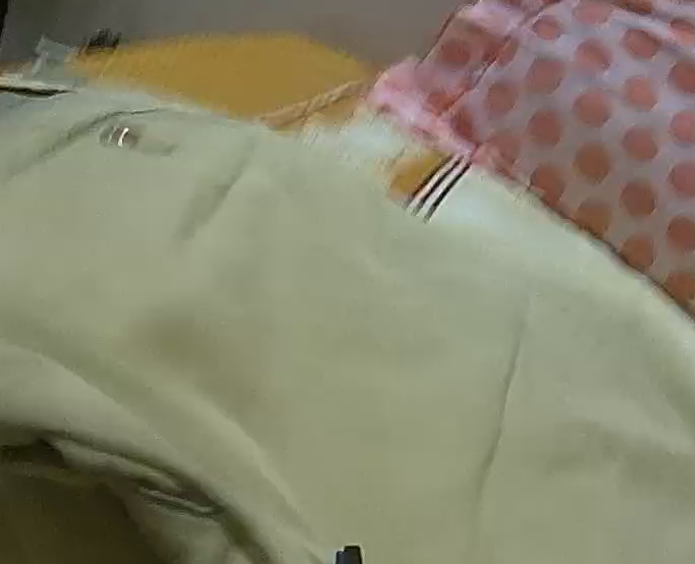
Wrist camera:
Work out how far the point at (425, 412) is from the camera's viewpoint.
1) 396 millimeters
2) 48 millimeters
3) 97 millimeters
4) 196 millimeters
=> 4
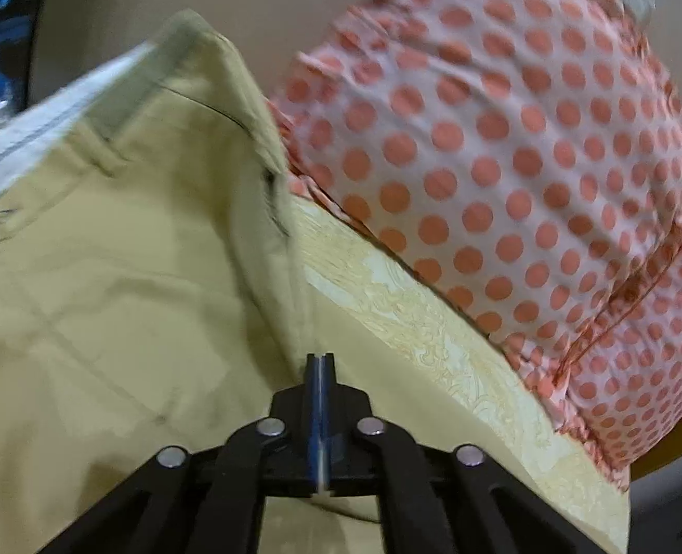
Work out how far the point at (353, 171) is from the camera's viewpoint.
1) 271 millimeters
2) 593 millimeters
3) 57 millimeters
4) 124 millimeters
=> 1
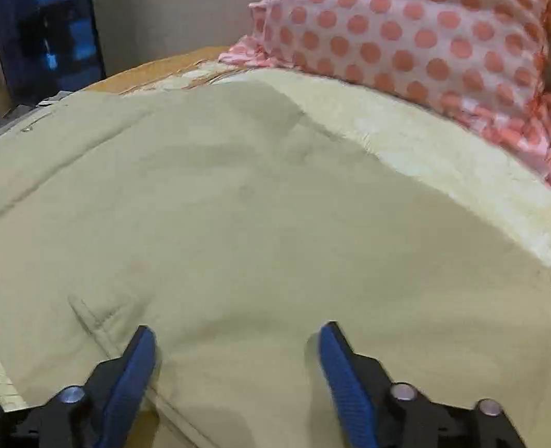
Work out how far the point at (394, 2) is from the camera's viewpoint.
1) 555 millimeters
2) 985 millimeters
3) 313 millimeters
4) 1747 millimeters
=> 3
